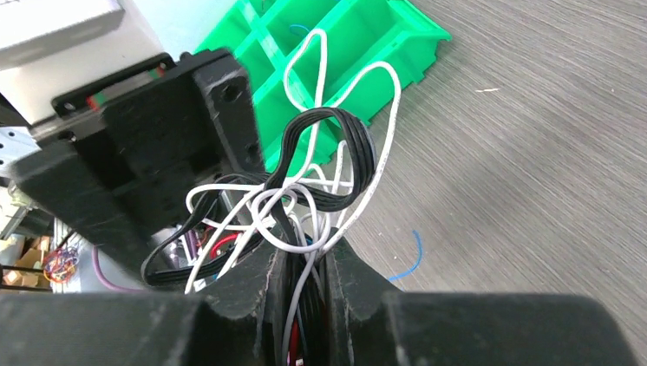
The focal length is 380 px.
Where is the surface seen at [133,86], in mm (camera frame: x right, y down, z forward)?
(-76, -38, 147)

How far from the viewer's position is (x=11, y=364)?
30 mm

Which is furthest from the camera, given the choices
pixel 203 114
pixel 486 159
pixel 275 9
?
pixel 275 9

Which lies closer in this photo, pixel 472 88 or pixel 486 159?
pixel 486 159

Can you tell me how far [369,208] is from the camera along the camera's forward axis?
1.529ft

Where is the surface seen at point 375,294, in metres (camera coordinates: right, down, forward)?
(0.011, 0.024, 0.080)

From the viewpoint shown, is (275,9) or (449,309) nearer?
(449,309)

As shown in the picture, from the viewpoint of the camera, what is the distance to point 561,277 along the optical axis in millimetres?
330

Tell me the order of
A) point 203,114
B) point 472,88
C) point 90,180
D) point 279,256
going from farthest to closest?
point 472,88 > point 203,114 > point 90,180 > point 279,256

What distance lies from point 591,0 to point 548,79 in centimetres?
9.2

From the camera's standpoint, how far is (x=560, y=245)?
1.111ft

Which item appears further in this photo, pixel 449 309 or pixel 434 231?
pixel 434 231

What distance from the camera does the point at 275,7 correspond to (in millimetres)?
588

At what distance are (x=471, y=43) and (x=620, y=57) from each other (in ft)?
0.49

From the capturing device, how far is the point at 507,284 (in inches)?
13.86

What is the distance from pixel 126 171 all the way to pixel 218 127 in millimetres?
46

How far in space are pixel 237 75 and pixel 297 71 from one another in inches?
15.25

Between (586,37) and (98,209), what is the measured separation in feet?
1.49

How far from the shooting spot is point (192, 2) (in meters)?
0.70

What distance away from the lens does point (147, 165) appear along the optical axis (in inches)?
6.61

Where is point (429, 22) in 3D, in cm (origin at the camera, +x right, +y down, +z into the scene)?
(13.0, -19.6, 46.3)

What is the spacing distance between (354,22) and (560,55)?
9.79 inches

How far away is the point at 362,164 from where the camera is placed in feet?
0.39
